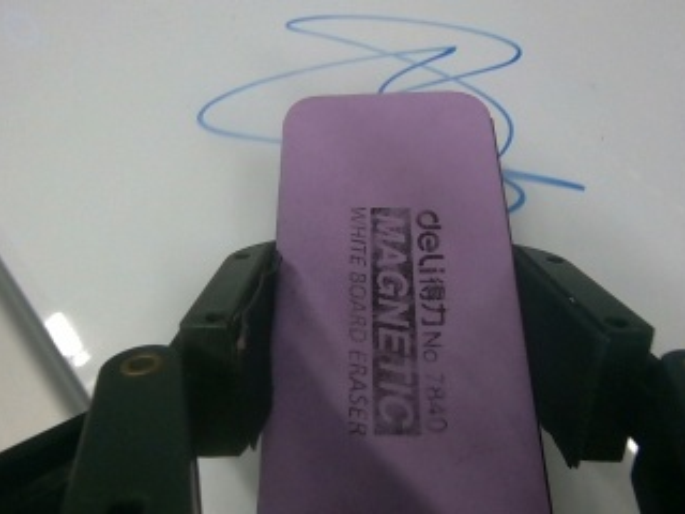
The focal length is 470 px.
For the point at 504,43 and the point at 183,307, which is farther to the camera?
the point at 504,43

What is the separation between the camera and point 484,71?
15.4 centimetres

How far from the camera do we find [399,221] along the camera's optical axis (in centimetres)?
9.2

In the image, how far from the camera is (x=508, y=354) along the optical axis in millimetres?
81

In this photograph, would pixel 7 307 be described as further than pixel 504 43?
No

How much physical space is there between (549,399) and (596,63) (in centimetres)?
12.6

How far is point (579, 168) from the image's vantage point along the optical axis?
0.138 meters

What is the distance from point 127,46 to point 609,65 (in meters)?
0.167

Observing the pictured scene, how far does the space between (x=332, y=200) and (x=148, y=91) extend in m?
0.100

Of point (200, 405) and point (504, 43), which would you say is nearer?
point (200, 405)

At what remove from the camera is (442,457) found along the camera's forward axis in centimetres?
7.6

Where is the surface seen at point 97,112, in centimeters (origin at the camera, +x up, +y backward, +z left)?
(4.8, -15.5, 8.2)

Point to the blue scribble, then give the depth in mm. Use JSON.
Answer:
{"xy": [429, 61], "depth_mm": 157}

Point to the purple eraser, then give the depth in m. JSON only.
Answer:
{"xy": [397, 311], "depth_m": 0.085}

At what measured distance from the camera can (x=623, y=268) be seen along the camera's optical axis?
0.126 m

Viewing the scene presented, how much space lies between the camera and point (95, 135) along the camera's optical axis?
151mm

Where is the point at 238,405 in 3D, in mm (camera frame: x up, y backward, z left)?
(-23, -71, 16)

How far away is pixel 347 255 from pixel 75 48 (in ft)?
0.477

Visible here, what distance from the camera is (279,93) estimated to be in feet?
0.507
